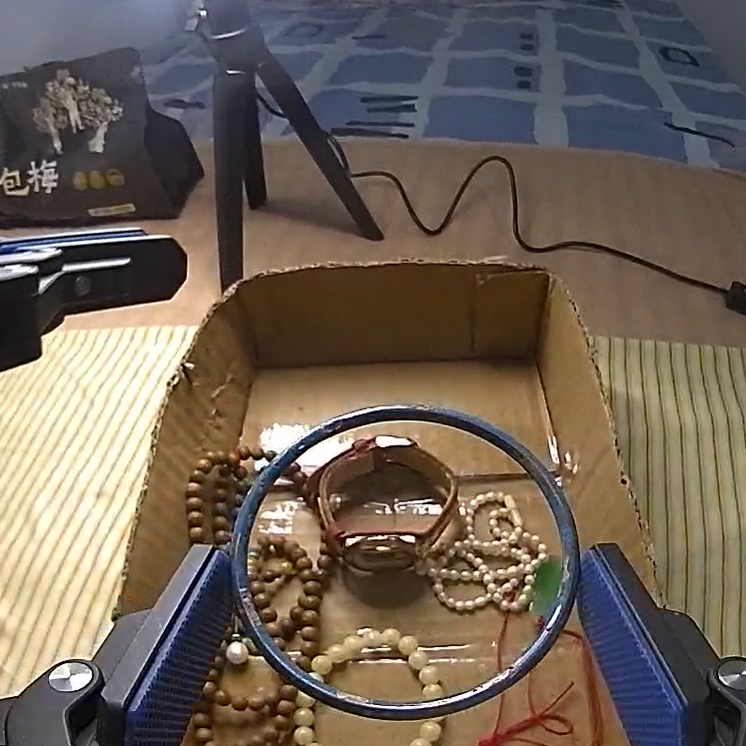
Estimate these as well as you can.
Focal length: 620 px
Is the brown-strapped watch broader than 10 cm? no
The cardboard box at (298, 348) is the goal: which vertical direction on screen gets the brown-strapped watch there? up
